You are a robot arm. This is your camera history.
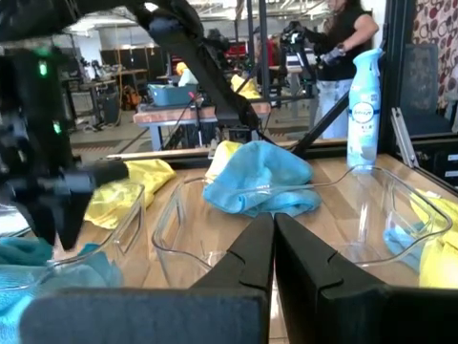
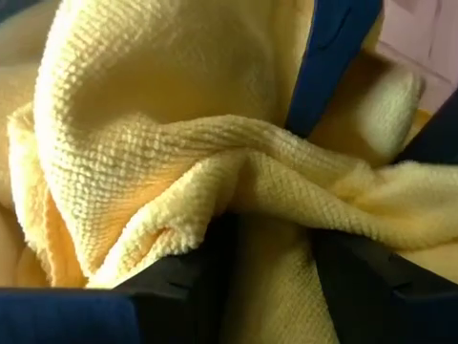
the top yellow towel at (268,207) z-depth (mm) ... 87
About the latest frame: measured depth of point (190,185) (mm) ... 77
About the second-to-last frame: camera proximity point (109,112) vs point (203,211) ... point (203,211)
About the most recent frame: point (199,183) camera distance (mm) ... 77
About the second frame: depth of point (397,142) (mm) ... 95
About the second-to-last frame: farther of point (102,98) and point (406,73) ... point (102,98)
